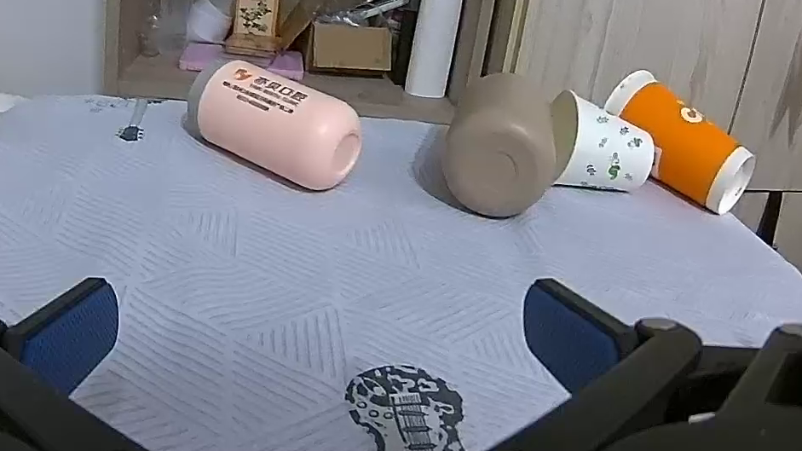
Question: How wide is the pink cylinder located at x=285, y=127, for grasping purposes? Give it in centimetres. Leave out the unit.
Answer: 5.8

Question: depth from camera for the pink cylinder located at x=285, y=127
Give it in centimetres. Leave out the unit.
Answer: 39.6

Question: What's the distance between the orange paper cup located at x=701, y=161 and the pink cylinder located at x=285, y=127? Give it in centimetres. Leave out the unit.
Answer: 34.3

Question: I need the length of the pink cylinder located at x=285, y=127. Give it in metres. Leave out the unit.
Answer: 0.123

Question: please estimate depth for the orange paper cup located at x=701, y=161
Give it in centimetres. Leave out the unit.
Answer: 45.4

